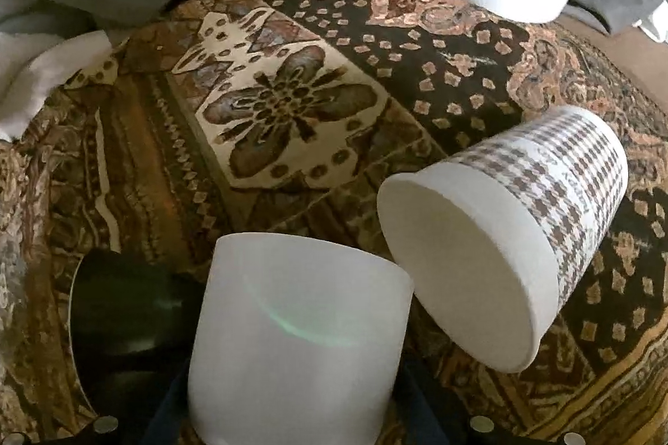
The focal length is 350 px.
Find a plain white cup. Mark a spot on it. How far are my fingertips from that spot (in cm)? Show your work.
Where the fingertips would meet: pixel (294, 359), depth ~ 12.9 cm
Plain white cup: pixel (302, 326), depth ~ 8.5 cm
Ahead = object depth - fingertip depth = 8.5 - 12.9 = -4.4 cm
Right of the fingertips ~ 0.1 cm
Down from the fingertips ~ -2.1 cm
Total distance = sqrt(ahead**2 + right**2 + down**2) = sqrt((-4.4)**2 + 0.1**2 + (-2.1)**2) = 4.9 cm
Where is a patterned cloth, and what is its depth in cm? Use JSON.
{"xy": [330, 71], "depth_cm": 18.9}
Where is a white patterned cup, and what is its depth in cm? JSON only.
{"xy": [498, 230], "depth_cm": 6.7}
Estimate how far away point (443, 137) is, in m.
0.154
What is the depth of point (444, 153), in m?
0.151
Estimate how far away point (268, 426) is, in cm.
8.3
